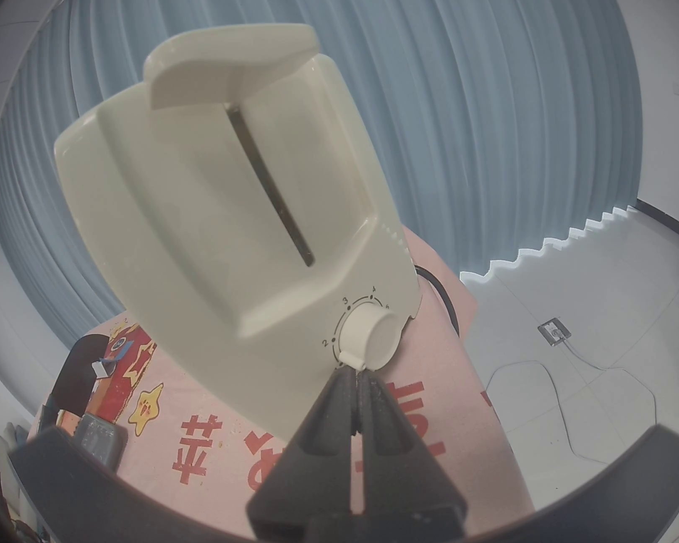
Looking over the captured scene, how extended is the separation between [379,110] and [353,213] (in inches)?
32.61

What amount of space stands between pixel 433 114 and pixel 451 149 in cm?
16.4

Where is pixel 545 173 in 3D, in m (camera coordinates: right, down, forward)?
(1.032, -0.484, 0.746)

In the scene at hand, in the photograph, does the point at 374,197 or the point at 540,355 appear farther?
the point at 540,355

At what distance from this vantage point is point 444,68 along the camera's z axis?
565 millimetres

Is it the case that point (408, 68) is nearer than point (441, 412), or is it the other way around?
point (441, 412)

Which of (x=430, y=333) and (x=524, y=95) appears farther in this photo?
(x=524, y=95)

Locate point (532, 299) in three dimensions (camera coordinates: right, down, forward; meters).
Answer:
(0.941, 0.153, 0.829)

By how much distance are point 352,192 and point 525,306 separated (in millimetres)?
1167

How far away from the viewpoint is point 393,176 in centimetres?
82.1

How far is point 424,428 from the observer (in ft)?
0.30

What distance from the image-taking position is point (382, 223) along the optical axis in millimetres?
104

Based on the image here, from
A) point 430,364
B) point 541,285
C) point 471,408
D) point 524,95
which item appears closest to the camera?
point 471,408

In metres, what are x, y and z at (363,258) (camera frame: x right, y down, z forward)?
(0.011, -0.006, 0.101)

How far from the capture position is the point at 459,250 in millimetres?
1033

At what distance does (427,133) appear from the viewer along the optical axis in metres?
0.72

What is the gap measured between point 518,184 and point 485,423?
117.2cm

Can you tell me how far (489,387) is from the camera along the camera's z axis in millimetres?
673

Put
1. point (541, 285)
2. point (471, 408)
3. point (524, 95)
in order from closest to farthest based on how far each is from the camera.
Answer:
point (471, 408)
point (524, 95)
point (541, 285)

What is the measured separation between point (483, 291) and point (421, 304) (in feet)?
3.65

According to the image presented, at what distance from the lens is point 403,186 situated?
0.85 m

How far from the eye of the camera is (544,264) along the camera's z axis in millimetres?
918

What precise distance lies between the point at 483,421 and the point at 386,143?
0.88 metres
